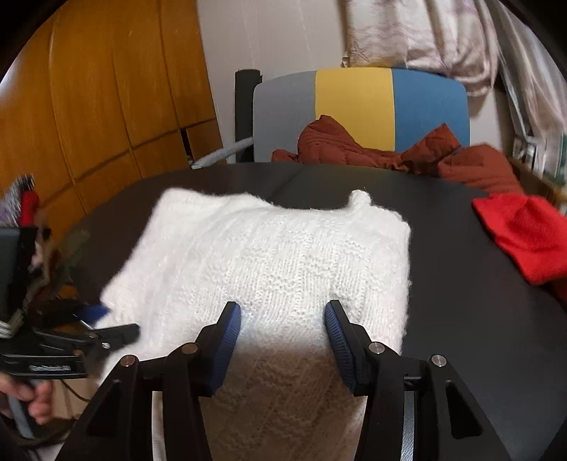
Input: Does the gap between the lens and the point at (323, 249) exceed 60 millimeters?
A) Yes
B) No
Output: A)
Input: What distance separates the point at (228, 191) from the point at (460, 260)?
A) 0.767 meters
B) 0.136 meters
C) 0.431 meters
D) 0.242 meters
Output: C)
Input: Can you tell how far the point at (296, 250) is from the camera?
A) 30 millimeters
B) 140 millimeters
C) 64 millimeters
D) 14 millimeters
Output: B)
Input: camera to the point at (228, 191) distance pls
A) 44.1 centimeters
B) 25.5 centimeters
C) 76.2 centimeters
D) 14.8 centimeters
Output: A)
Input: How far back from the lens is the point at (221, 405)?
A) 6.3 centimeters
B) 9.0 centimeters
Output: B)
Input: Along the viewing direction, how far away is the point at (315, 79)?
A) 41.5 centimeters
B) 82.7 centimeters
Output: B)
